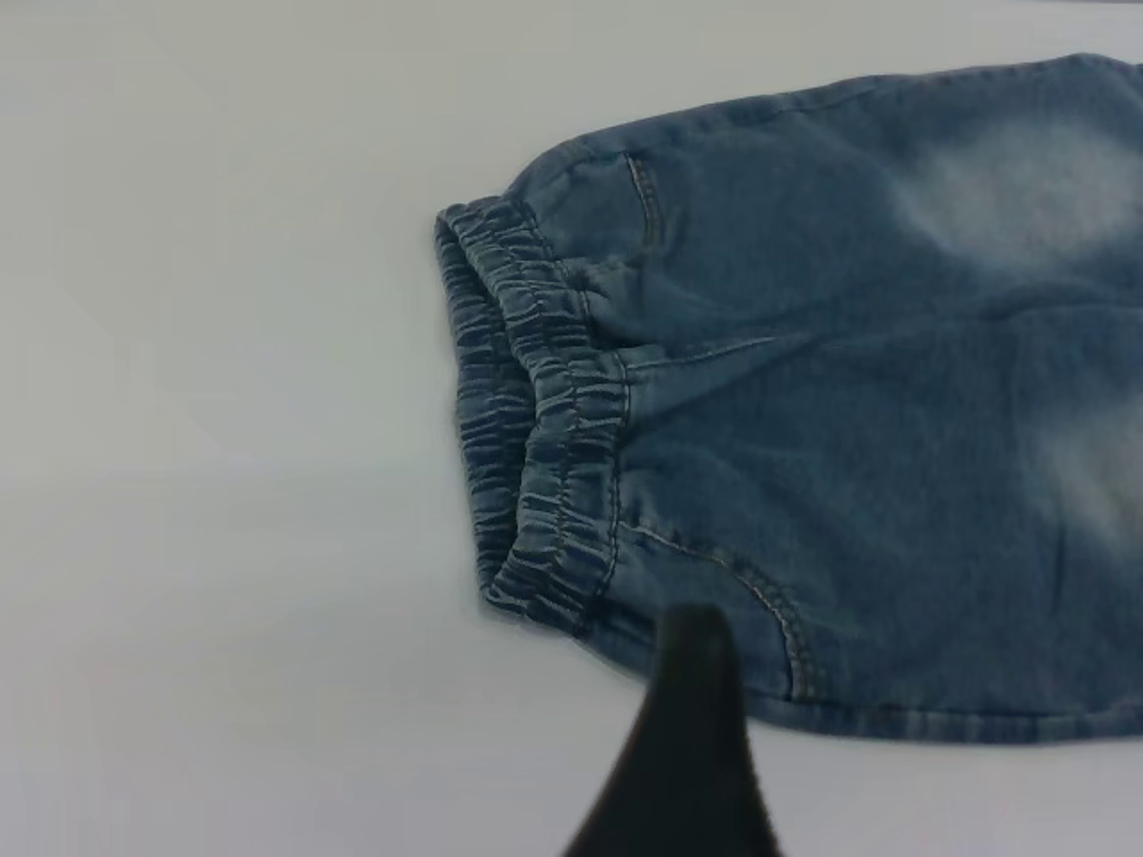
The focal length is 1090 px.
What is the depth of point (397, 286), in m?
0.536
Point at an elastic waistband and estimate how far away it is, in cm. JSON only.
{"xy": [542, 400], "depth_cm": 48.2}
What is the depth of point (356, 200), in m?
0.563
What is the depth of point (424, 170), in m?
0.579
